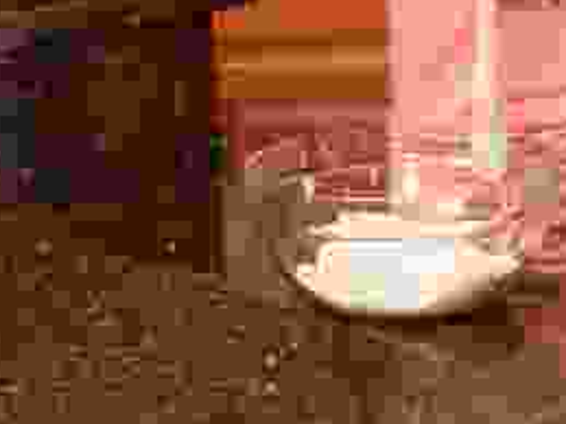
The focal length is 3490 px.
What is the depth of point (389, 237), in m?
2.629
